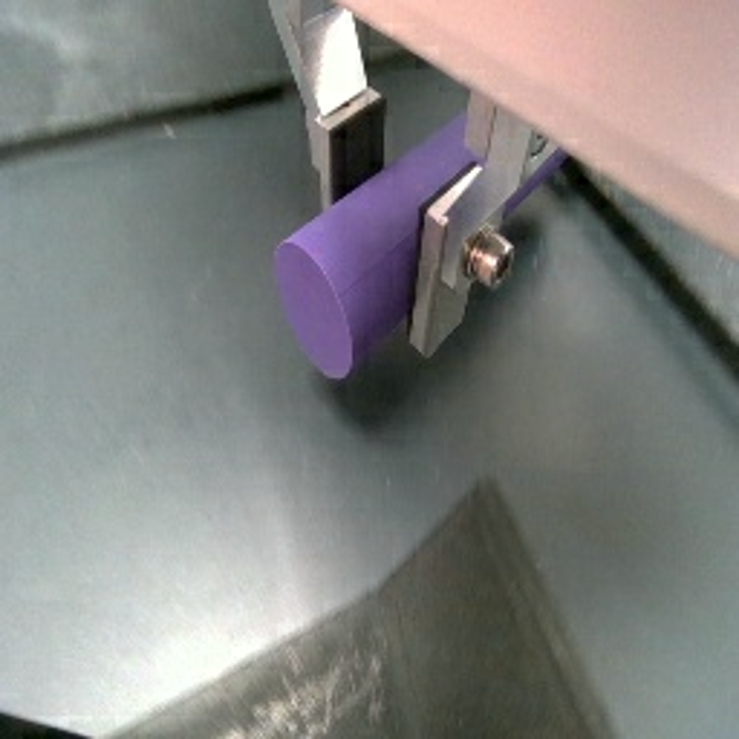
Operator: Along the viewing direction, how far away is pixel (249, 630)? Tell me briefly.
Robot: Depth: 12.5 cm.
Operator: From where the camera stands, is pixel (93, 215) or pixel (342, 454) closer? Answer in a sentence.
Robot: That would be pixel (342, 454).
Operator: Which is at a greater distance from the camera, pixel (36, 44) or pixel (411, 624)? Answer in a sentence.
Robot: That's pixel (36, 44).
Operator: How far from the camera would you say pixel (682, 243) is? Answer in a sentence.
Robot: The depth is 17.9 cm.
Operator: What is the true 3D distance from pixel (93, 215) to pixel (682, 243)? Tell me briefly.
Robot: About 25.0 cm apart.
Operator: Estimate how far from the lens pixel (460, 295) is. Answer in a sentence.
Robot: It's 14.0 cm away.
